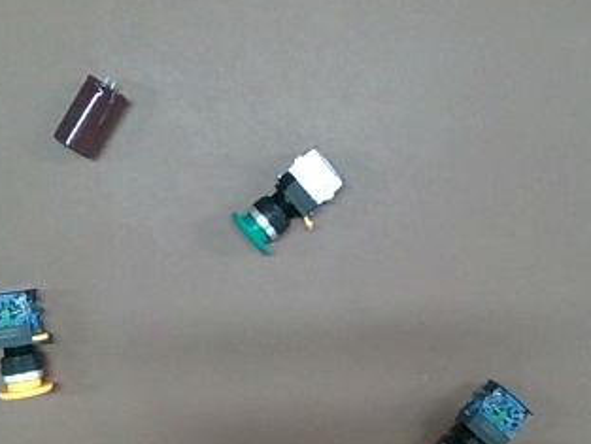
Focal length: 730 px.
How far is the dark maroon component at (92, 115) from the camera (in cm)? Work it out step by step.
Physical size ≈ 5.5 cm
Opposite edges: (72, 150), (113, 82)
Apparent size = √((113 - 72)² + (150 - 82)²) = 79 px
Depth = focal length · physical size / apparent size = 730 · 5.5 / 79 = 50.8 cm
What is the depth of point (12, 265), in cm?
54.7
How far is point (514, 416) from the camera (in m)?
0.533
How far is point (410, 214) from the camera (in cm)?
53.9
